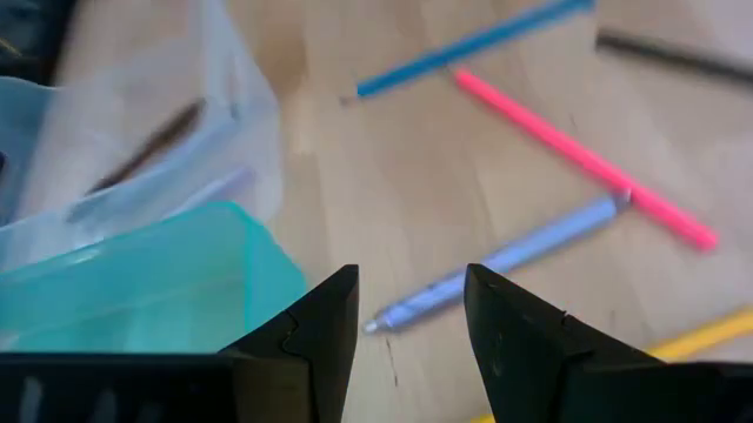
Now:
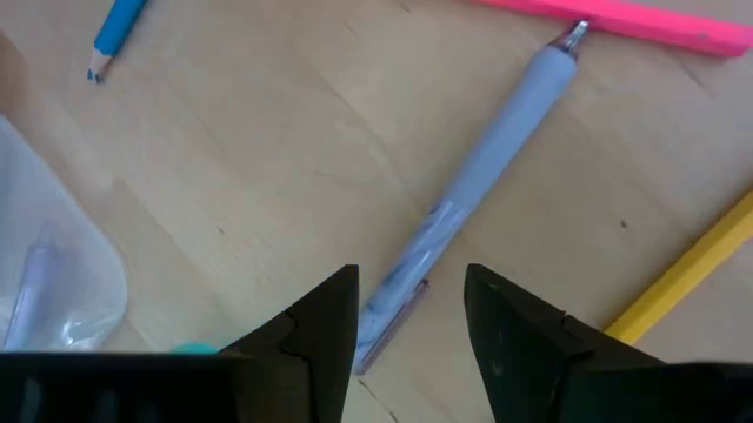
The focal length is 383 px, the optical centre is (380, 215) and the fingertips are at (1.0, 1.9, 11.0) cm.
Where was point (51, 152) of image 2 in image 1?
[288, 123]
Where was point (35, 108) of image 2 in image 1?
[296, 101]
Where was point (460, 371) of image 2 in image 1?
[464, 361]
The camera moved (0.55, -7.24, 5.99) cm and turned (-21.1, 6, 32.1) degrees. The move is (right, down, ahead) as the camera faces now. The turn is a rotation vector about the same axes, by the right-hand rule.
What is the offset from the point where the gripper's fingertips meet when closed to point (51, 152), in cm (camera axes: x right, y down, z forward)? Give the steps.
Match in image 1: (288, 123)
Lens distortion: small
With the camera's turn undone = (288, 123) rotated by (21.1, -6, -32.1) degrees = (144, 46)
Disparity in y = 46 − 152 = -106 px
Pixels from centre = 46 − 215 = -169 px
Depth = (focal length × move down − pixels from centre × move ahead) / disparity = (383 × (-7.24) − (-169) × 5.99) / (-106) = (-2772.92 − (-1012.31)) / (-106) = -1760.61 / (-106) = 16.6 cm
Right of the camera ≈ -14.5 cm
Down from the camera ≈ -2.8 cm
Offset = (right, down, depth) − fingertips = (-14.5, -2.8, 16.6) − (1.0, 1.9, 11.0) = (-15.5, -4.7, 5.6) cm
Between the fingers? no
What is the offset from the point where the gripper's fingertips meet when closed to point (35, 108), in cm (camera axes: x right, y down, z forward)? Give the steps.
Match in image 1: (296, 101)
Lens distortion: small
With the camera's turn undone = (296, 101) rotated by (21.1, -6, -32.1) degrees = (133, 15)
Disparity in x = 133 − 35 = 98 px
Pixels from centre = 133 − 380 = -247 px
Depth = (focal length × move right − pixels from centre × move ahead) / disparity = (383 × 0.55 − (-247) × 5.99) / 98 = (210.65 − (-1479.53)) / 98 = 1690.18 / 98 = 17.2 cm
Right of the camera ≈ -15.7 cm
Down from the camera ≈ -4.9 cm
Offset = (right, down, depth) − fingertips = (-15.7, -4.9, 17.2) − (1.0, 1.9, 11.0) = (-16.7, -6.8, 6.2) cm
Between the fingers? no
